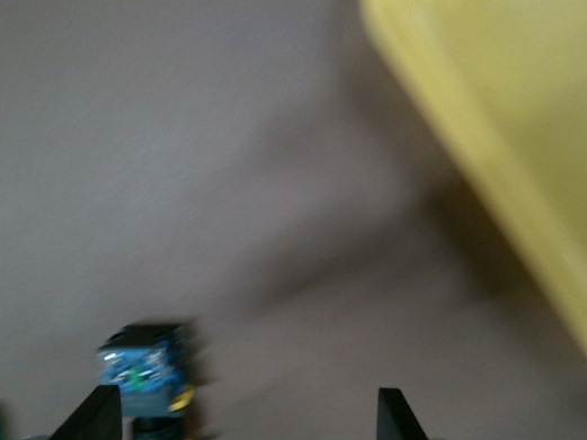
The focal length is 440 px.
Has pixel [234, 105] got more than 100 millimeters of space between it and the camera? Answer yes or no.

Yes

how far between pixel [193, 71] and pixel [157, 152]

43 millimeters

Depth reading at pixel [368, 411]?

237 millimeters

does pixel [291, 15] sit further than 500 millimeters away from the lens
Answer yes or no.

No

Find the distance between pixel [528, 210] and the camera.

208 millimeters

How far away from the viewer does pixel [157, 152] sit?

217 millimeters

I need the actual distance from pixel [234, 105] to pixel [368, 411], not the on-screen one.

177 millimeters

